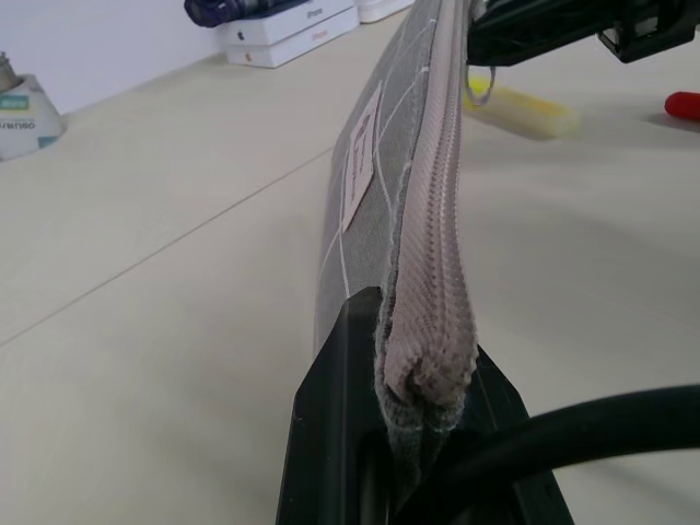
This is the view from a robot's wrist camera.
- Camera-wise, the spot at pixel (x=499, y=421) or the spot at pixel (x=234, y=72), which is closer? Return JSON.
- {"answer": "spot at pixel (x=499, y=421)"}
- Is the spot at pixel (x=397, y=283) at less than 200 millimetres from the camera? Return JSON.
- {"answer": true}
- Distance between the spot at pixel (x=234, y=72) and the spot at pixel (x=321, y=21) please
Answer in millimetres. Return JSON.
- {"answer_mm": 133}
